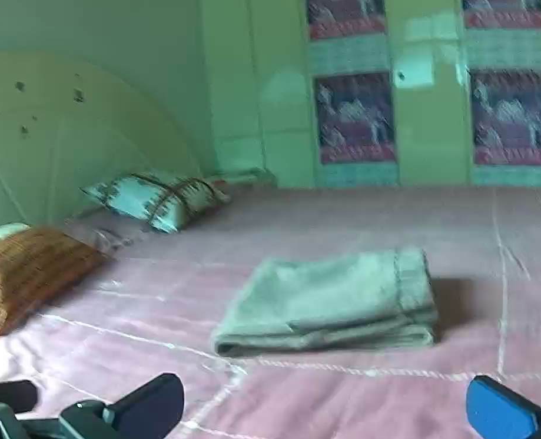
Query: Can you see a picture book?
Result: No
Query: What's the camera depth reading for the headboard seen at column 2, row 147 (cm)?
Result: 121.2
